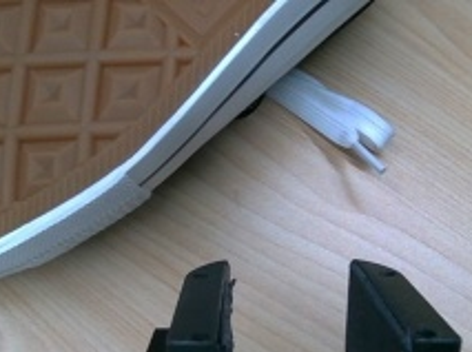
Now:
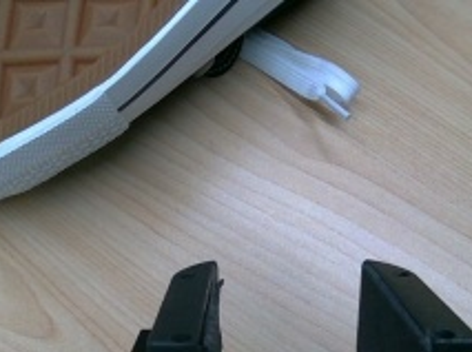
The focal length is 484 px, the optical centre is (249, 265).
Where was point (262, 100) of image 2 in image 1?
[290, 143]
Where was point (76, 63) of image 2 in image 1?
[95, 139]
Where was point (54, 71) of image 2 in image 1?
[72, 149]
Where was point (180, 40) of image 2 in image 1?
[205, 110]
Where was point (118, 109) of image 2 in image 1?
[140, 184]
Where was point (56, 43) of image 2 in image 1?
[73, 117]
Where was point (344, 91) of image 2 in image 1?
[378, 137]
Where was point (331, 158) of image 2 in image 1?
[362, 208]
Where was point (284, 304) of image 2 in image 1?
out of view
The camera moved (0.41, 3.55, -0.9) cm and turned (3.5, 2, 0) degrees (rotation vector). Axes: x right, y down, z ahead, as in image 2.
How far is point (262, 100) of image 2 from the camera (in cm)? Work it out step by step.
Match in image 1: (290, 143)
Lens distortion: small
Without the rotation = (290, 143) rotated by (-3.5, -2, 0) degrees = (273, 174)
Disparity in y = 174 - 100 = 74 px
Pixels from centre = 174 - 265 = -91 px
Depth = (focal length * move down - pixels from centre * move ahead) / disparity = (484 * 3.55 - (-91) * (-0.9)) / 74 = (1718.2 - 81.9) / 74 = 1636.3 / 74 = 22.1 cm
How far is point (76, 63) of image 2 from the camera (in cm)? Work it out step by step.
Match in image 1: (95, 139)
Lens distortion: small
Without the rotation = (95, 139) rotated by (-3.5, -2, 0) degrees = (78, 169)
Disparity in y = 169 - 63 = 106 px
Pixels from centre = 169 - 265 = -96 px
Depth = (focal length * move down - pixels from centre * move ahead) / disparity = (484 * 3.55 - (-96) * (-0.9)) / 106 = (1718.2 - 86.4) / 106 = 1631.8 / 106 = 15.4 cm
